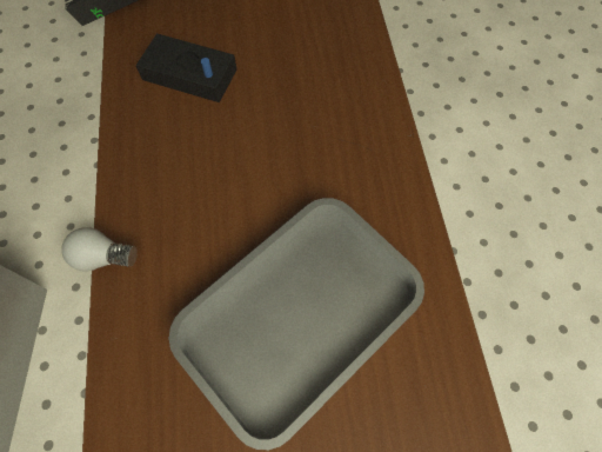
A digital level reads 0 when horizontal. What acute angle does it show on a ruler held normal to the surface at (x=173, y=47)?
about 90°
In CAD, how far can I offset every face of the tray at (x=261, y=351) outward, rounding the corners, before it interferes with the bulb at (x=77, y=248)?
about 5cm
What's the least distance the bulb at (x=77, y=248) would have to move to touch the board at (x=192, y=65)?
about 13cm
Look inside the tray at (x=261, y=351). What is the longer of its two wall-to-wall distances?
about 13cm
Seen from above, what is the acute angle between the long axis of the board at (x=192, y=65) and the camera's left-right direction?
about 20°
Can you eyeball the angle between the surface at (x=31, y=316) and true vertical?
about 0°
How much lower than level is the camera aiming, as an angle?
about 66°
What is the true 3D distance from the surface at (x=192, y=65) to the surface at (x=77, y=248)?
about 17cm
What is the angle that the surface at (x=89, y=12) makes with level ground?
about 90°
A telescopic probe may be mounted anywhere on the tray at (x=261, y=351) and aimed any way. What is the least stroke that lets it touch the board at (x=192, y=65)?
about 12cm
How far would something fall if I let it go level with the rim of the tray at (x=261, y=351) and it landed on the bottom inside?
about 2cm
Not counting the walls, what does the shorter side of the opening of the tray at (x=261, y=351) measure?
about 8cm
